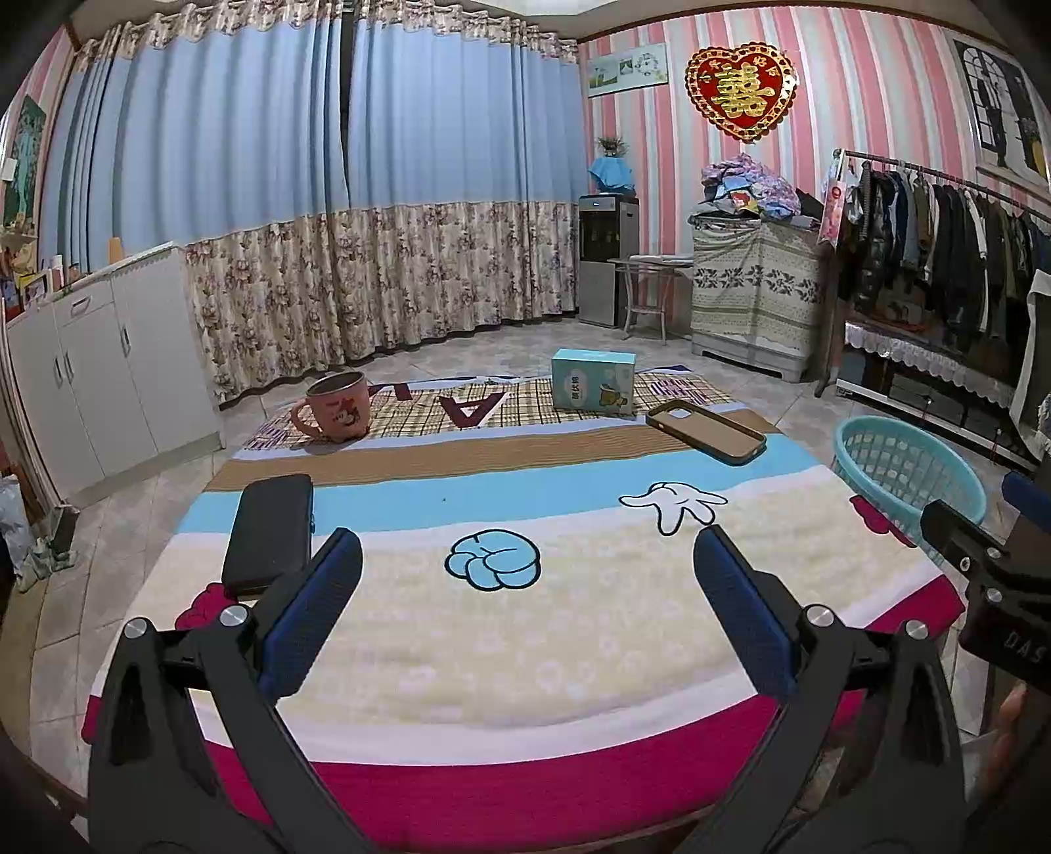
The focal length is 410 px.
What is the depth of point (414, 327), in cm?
257.9
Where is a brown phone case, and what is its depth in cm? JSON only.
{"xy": [707, 431], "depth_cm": 45.9}
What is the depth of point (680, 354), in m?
2.366
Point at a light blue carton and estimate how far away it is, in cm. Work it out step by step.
Pixel: (593, 382)
Opposite edges: (550, 379), (634, 385)
Span in the image = √((634 − 550)² + (385 − 379)²) = 84 px
Actual span ≈ 10.9 cm
Distance from the camera = focal length × actual span ÷ span in the image = 410 × 10.9 ÷ 84 = 53.2 cm
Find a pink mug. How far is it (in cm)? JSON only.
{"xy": [337, 406], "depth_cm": 44.4}
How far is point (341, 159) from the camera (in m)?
1.823
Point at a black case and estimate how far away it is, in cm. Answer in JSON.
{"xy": [270, 533], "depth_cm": 29.1}
